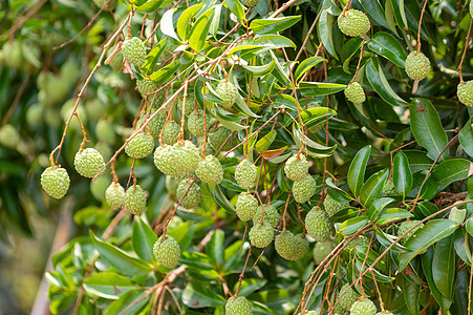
What is the distance between the camera and the green leaf at x=428, y=128?
A: 0.511 meters
B: 0.934 meters
=> B
How far does the camera sit from the pale green fruit at x=55, y=182?
A: 0.831 meters
B: 0.492 meters
C: 1.403 meters
=> A
What depth does the camera see the spot at pixel x=384, y=110 at?
A: 2.123 meters
B: 1.487 meters
C: 1.042 meters
=> C
What's the spatial distance between the pale green fruit at x=55, y=182 and the green leaf at x=428, y=128?
A: 0.363 meters
B: 0.254 meters
=> A
